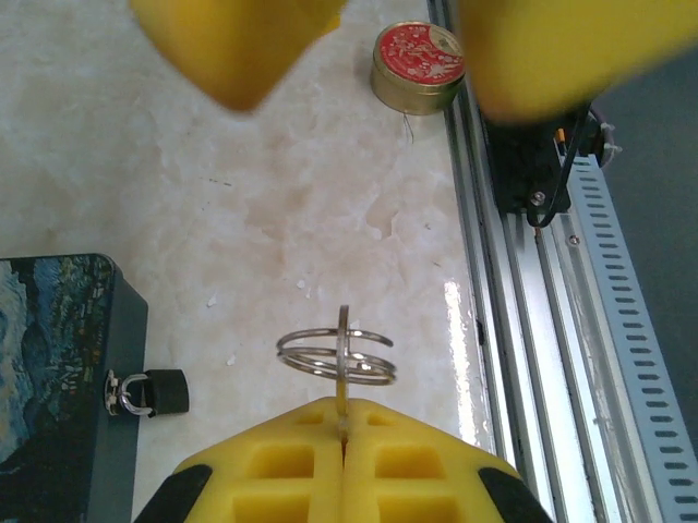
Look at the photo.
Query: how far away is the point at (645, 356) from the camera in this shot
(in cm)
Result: 35.1 centimetres
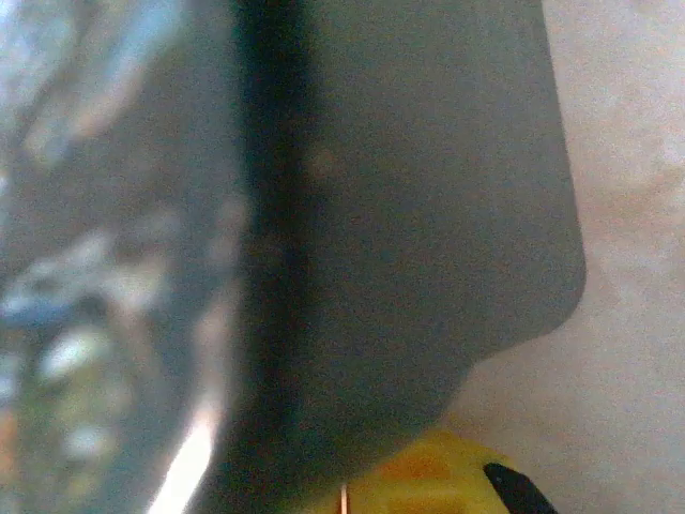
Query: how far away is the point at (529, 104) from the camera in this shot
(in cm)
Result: 7.7 centimetres
